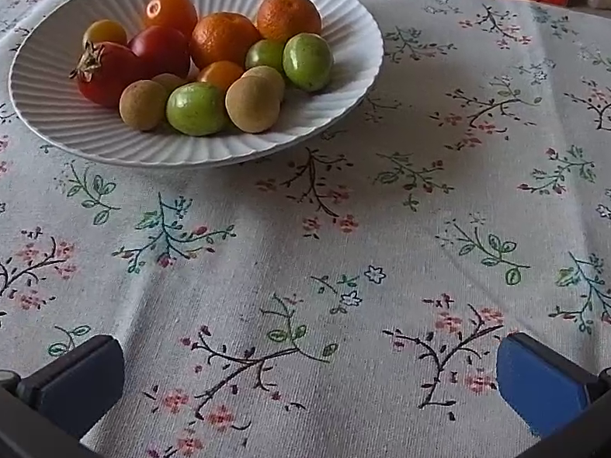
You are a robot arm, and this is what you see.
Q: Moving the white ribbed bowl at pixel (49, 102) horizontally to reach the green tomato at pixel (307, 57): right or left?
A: Right
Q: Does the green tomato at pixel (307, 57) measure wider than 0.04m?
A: No
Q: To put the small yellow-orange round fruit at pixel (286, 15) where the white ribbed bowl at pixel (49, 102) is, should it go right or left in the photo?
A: Left
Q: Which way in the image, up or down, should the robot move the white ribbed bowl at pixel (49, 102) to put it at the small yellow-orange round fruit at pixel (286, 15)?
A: Up
